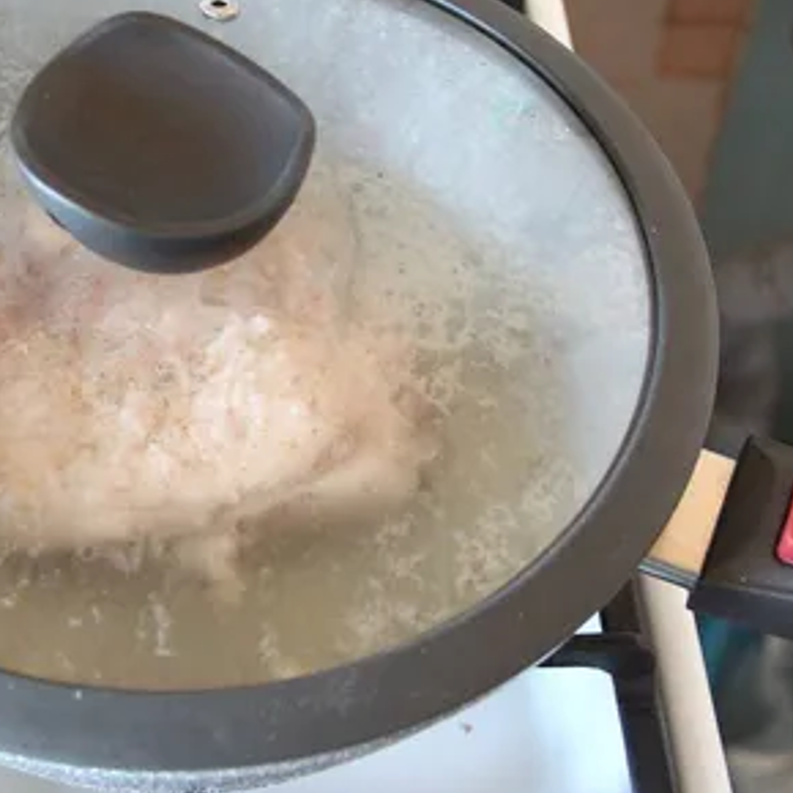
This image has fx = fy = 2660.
Q1. Give me the range from the camera to the piece of meat at (165, 395).
A1. Around 0.677m

Q2. Give me the range from the camera to the lid knob at (162, 143).
A2. Around 0.659m

Q3. Give me the range from the camera to the glass lid at (168, 389).
A3. Around 0.678m

Q4. Give me the range from the camera to point (381, 58).
A4. Around 0.732m

Q5. Give me the range from the camera to the black lid rim at (179, 715).
A5. Around 0.605m

Q6. Give me the range from the camera to point (581, 578).
A6. Around 0.627m

Q7. How much distance separates the camera from point (367, 242)?
A7. Around 0.712m

Q8. what is distance of point (594, 184) to the camera
A8. Around 0.698m

